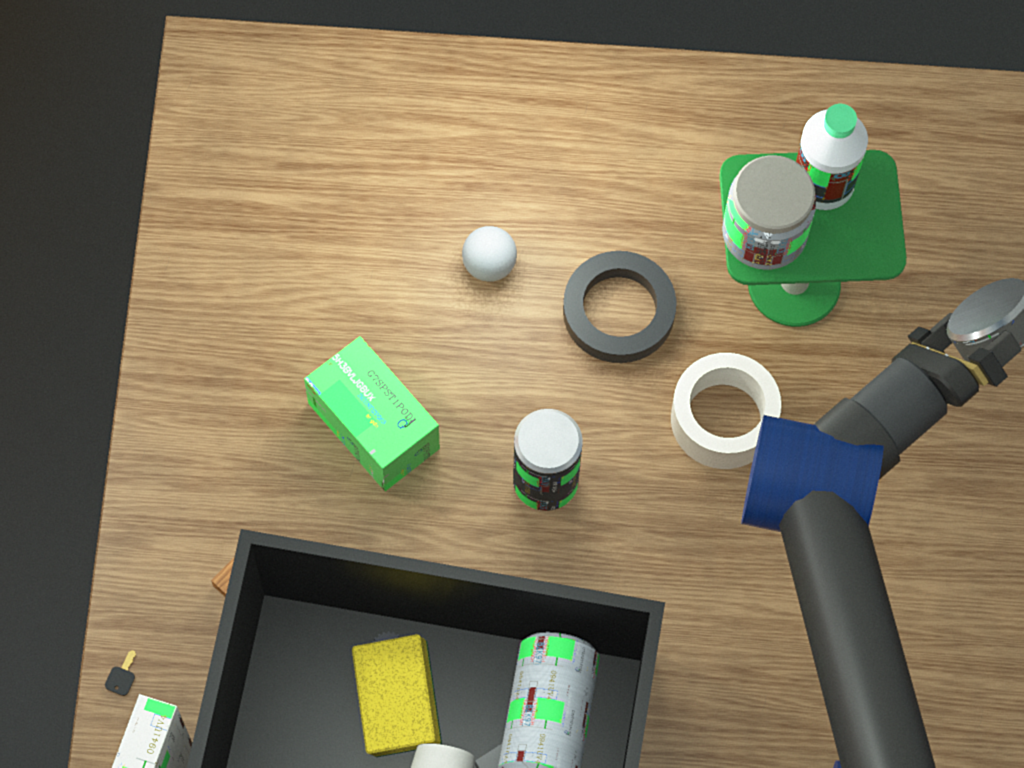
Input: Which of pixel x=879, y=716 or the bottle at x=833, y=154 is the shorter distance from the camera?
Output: pixel x=879, y=716
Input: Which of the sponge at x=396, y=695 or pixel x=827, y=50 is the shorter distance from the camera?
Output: the sponge at x=396, y=695
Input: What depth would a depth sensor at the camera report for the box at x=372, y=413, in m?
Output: approximately 2.63 m
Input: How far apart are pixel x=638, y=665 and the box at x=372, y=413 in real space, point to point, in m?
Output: approximately 0.36 m
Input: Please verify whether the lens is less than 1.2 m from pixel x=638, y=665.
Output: no
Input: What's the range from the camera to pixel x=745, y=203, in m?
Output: approximately 2.51 m
